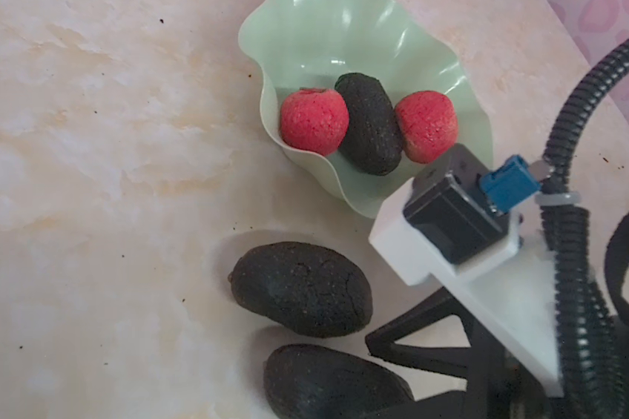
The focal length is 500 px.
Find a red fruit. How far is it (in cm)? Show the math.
Position in the image: (424, 111)
Endpoints: (403, 132), (456, 119)
Size in the image = √((456 − 403)² + (132 − 119)²) = 55 px
Real size ≈ 4.6 cm
Distance from the camera = focal length × real size ÷ size in the image = 500 × 4.6 ÷ 55 = 41.8 cm
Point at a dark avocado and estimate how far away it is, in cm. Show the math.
Position in the image: (291, 281)
Endpoints: (242, 256), (370, 319)
Size in the image = √((370 − 242)² + (319 − 256)²) = 143 px
Real size ≈ 8.7 cm
Distance from the camera = focal length × real size ÷ size in the image = 500 × 8.7 ÷ 143 = 30.4 cm
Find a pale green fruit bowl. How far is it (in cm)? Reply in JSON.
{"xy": [320, 31], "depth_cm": 44.6}
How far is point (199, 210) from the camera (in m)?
0.345
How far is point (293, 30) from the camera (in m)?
0.424
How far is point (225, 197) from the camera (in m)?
0.359
